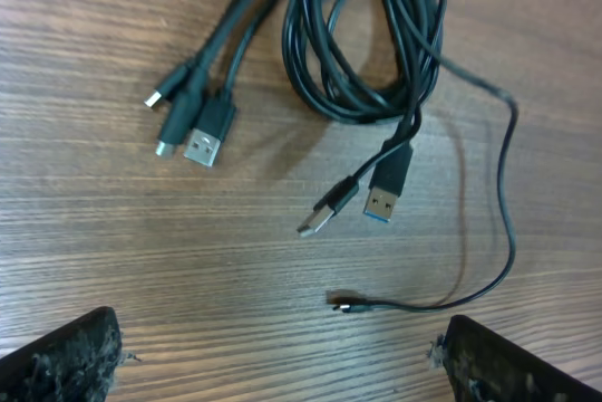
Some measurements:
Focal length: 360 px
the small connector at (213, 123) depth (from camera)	6.1 inches.
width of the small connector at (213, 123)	0.5 inches.
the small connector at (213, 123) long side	1.3 inches.
